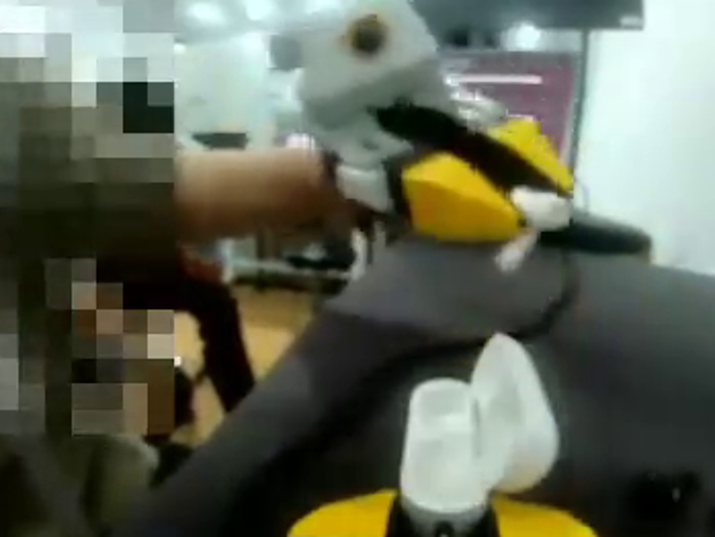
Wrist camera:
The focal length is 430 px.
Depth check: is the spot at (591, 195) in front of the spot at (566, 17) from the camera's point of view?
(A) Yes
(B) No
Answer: B
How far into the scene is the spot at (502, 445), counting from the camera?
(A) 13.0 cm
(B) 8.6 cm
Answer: B
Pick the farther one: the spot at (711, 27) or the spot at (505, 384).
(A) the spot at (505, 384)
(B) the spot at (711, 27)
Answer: B
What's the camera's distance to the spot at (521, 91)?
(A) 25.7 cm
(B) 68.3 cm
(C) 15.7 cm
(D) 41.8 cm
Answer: B
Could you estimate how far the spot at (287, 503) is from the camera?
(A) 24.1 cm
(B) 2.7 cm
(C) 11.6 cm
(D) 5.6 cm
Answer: C
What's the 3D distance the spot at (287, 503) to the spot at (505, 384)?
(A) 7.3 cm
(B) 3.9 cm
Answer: A
